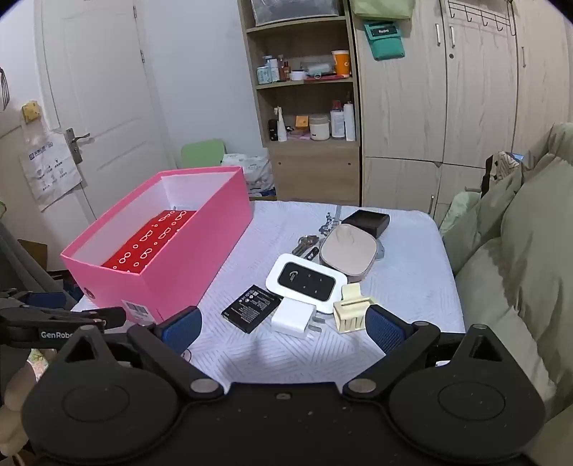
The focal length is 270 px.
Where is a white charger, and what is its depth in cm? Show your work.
Position in the image: (294, 318)
Opposite edges: (293, 336), (302, 302)
Size in the image = √((302 − 293)² + (336 − 302)²) = 35 px
Actual size ≈ 4.1 cm
Distance = focal length × actual size ÷ size in the image = 270 × 4.1 ÷ 35 = 31.6 cm
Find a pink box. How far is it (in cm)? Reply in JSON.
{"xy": [186, 261], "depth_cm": 31.7}
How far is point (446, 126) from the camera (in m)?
0.905
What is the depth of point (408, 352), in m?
0.069
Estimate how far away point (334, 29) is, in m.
0.961
